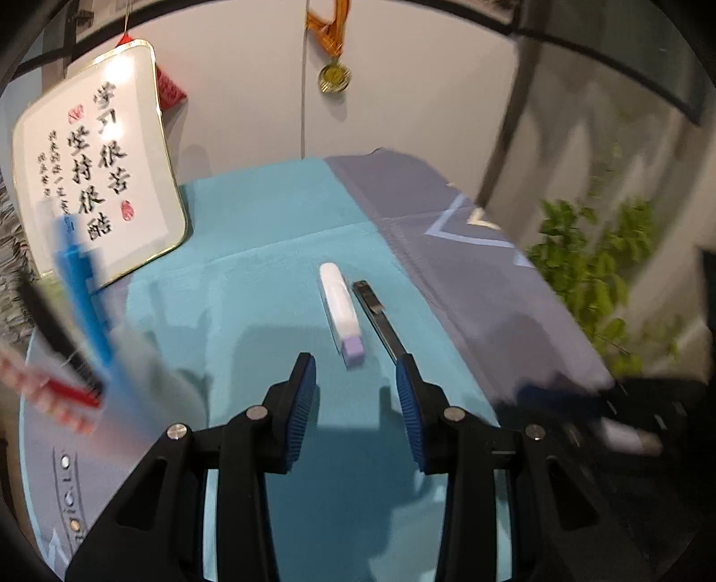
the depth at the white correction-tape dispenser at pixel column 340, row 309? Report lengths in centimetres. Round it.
approximately 18cm
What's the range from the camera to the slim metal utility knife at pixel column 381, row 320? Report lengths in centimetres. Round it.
approximately 20cm
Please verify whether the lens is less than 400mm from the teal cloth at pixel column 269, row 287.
yes
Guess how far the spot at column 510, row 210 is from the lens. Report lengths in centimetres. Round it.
approximately 77cm
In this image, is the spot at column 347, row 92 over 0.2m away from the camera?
yes
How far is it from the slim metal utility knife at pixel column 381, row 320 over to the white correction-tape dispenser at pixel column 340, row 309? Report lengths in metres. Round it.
approximately 0.03m
